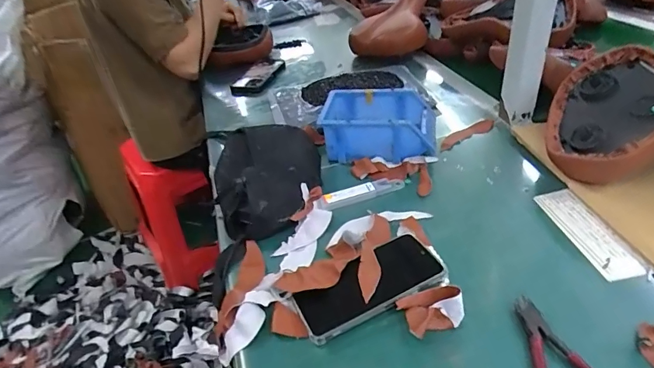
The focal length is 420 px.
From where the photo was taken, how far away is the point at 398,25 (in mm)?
1053

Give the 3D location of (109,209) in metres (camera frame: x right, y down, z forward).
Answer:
(-0.908, 0.109, 1.773)

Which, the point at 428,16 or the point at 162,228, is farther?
the point at 162,228

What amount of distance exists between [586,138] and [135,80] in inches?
39.24

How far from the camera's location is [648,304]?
1.407ft

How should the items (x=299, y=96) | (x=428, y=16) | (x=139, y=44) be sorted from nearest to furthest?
(x=299, y=96), (x=139, y=44), (x=428, y=16)

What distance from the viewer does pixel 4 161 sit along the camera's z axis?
1456 millimetres

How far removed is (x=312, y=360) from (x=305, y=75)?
0.730 metres

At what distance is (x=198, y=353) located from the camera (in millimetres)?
1029

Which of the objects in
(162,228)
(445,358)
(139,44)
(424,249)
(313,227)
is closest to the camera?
(445,358)

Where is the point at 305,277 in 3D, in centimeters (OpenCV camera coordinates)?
(-2.5, 10.7, 48.7)

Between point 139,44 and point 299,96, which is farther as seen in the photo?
point 139,44

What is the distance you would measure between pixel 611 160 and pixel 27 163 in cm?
172.7

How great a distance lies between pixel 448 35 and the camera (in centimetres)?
98.6

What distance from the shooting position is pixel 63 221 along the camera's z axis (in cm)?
173.6

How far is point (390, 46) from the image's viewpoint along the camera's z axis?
1.033m

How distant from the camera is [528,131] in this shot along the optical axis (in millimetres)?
677

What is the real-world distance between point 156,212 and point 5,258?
0.795m

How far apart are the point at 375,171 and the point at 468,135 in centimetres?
19.0

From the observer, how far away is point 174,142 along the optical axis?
1.149 metres

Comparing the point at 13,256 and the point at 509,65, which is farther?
the point at 13,256

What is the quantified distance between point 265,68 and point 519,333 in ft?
2.841

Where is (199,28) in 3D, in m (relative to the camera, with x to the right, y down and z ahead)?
(-0.281, -0.344, 0.939)
